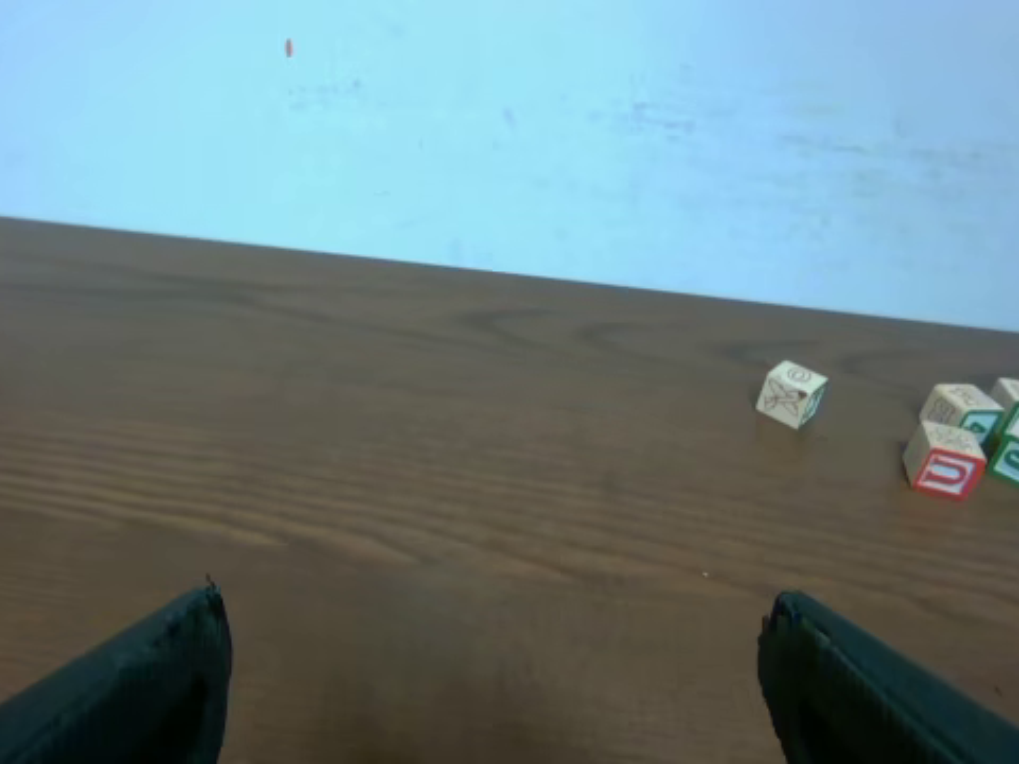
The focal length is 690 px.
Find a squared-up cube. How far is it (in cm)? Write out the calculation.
Pixel: (792, 391)
Endpoints: (779, 418), (805, 367)
Span in pixels = sqrt((805 - 779)^2 + (418 - 367)^2) = 57 px
Actual span ≈ 3.7 cm
Distance from the camera = focal length * actual span / span in pixels = 690 * 3.7 / 57 = 44.8 cm
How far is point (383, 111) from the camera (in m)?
0.543
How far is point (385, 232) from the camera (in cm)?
59.8
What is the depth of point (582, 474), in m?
0.383
